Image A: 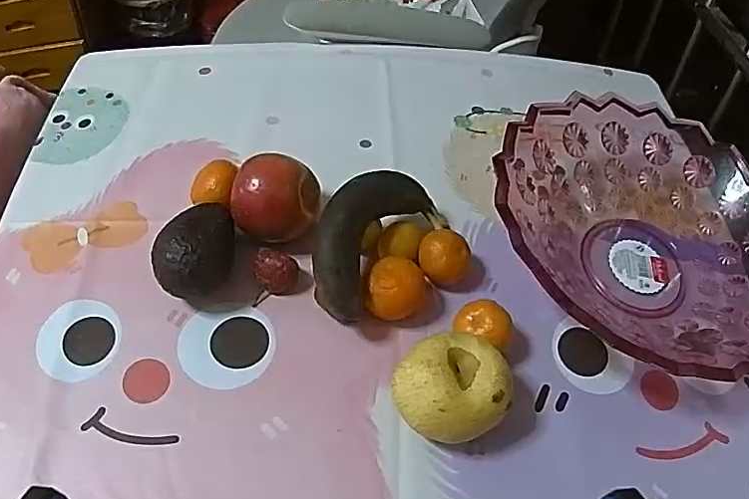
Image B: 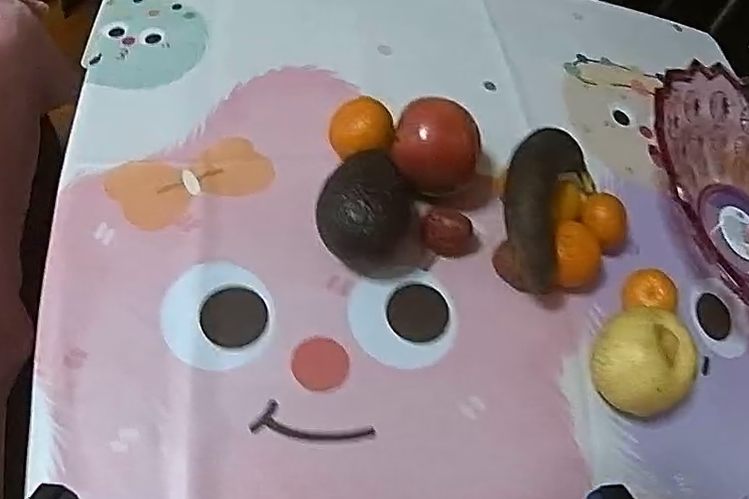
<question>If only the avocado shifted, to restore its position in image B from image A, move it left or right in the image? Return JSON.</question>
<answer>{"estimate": "right"}</answer>
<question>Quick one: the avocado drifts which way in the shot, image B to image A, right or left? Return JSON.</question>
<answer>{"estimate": "left"}</answer>
